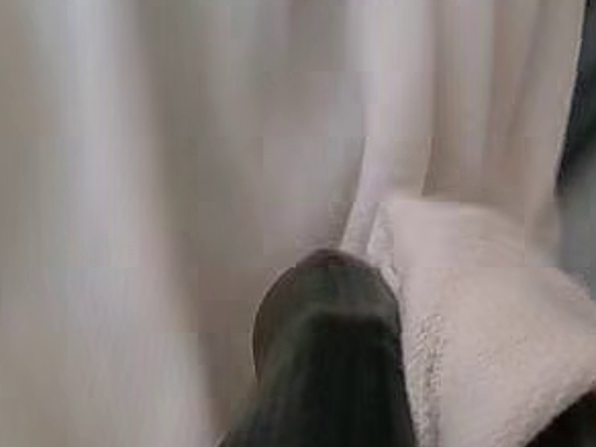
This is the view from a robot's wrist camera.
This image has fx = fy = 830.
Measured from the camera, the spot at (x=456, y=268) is 8.0 cm away.
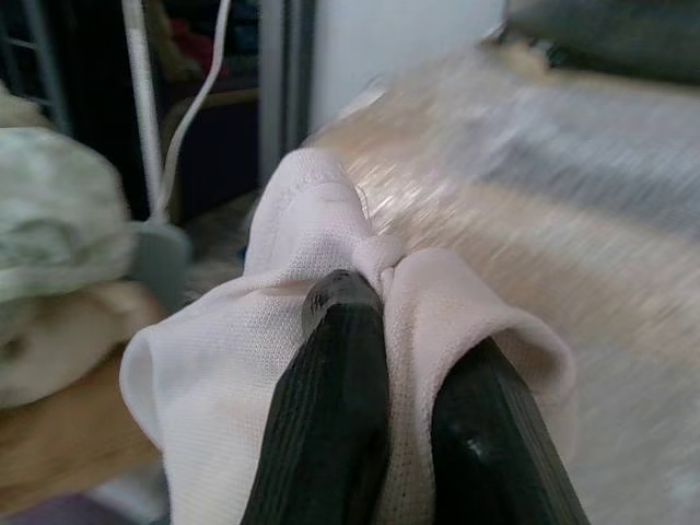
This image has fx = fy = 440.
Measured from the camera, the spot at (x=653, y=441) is 22.1 cm away.
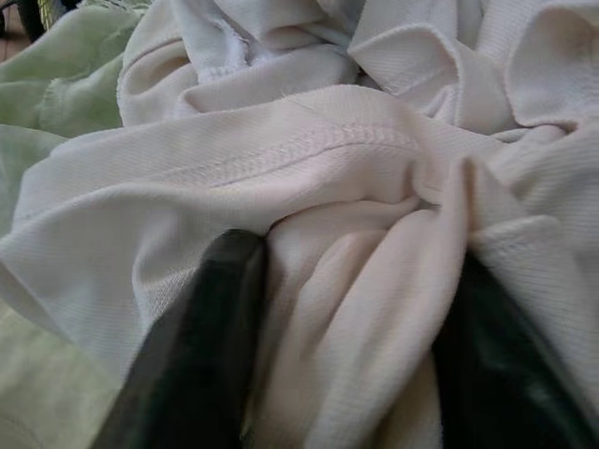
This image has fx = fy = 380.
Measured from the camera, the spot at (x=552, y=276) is 6.3 cm away.
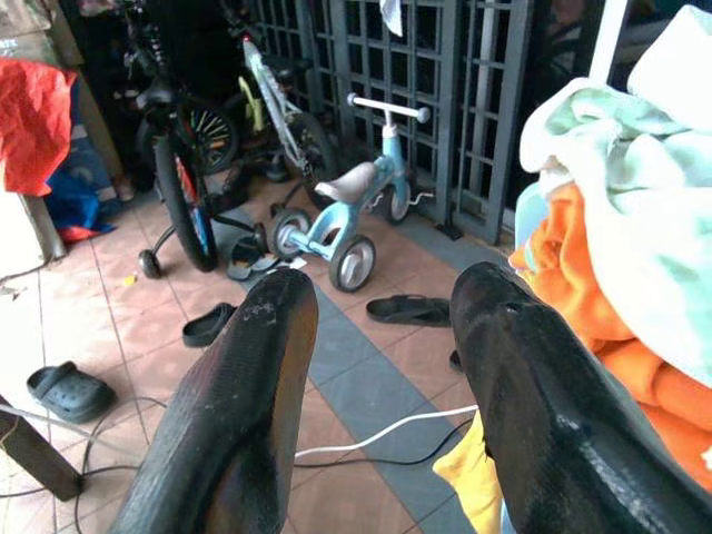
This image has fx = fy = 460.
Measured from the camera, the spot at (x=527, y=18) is 108.9 cm away.
